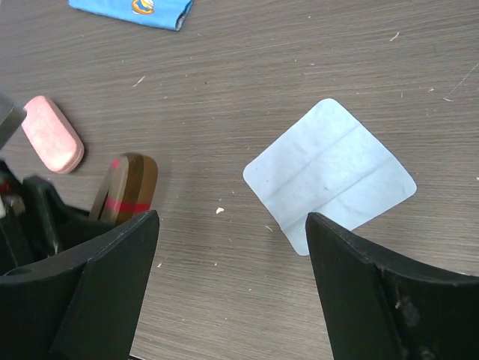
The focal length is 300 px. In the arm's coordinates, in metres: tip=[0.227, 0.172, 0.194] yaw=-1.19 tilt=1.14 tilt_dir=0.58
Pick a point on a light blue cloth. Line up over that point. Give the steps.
Light blue cloth: pixel (328, 168)
Where the gripper would land: (299, 236)
Gap right in the picture ~ 0.034 m
Gap up in the picture ~ 0.071 m
Picture right, in the arm's axes = (cos(yaw), sin(yaw)) = (cos(-1.19), sin(-1.19)) = (0.372, -0.928)
Picture up, in the arm's axes = (-sin(yaw), cos(yaw)) = (0.928, 0.372)
Move = gap right * picture right + gap up * picture up = 0.034 * (0.372, -0.928) + 0.071 * (0.928, 0.372) = (0.079, -0.005) m
Target = tip + move = (0.227, 0.172) + (0.079, -0.005) = (0.306, 0.167) m
Distance to move = sqrt(0.079**2 + (-0.005)**2) = 0.079 m
Already lined up (within 0.02 m)? 0.079 >= 0.02, so no
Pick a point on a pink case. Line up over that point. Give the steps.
Pink case: pixel (57, 144)
Where the gripper would land: (299, 236)
Gap right in the picture ~ -0.345 m
Gap up in the picture ~ 0.138 m
Picture right, in the arm's axes = (cos(yaw), sin(yaw)) = (cos(-1.19), sin(-1.19)) = (0.372, -0.928)
Picture up, in the arm's axes = (-sin(yaw), cos(yaw)) = (0.928, 0.372)
Move = gap right * picture right + gap up * picture up = -0.345 * (0.372, -0.928) + 0.138 * (0.928, 0.372) = (0.000, 0.371) m
Target = tip + move = (0.227, 0.172) + (0.000, 0.371) = (0.227, 0.543) m
Distance to move = sqrt(0.000**2 + 0.371**2) = 0.371 m
Already lined up (within 0.02 m)? 0.371 >= 0.02, so no
